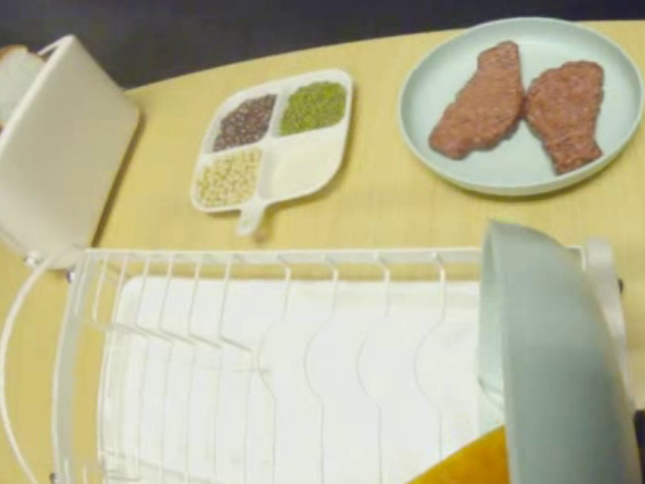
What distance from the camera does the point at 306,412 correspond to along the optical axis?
0.357 metres

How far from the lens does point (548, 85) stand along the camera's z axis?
0.400 m

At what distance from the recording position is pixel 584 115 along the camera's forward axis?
0.366 meters

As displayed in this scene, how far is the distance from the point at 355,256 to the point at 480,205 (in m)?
0.108

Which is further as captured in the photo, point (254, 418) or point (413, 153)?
point (413, 153)

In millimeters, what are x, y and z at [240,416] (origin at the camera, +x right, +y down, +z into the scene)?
(-80, 150, 380)

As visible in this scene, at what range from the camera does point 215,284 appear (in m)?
0.439

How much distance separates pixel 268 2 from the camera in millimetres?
607

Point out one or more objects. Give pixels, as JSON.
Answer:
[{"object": "white toaster", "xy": [41, 145]}, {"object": "pale green plate", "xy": [562, 429]}, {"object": "white wire dish rack", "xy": [231, 382]}]

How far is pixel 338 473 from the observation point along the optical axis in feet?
1.072

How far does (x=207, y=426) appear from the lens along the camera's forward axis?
15.33 inches

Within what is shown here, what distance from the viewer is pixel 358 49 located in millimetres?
563

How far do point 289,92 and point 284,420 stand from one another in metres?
0.383

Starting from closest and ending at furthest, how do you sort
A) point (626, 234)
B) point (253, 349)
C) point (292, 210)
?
1. point (626, 234)
2. point (253, 349)
3. point (292, 210)

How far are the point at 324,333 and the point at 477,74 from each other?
298mm

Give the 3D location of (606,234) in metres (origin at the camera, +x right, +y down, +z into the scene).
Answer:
(0.204, -0.006, 0.326)

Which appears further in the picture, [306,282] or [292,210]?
[292,210]

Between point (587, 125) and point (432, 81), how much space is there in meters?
0.168
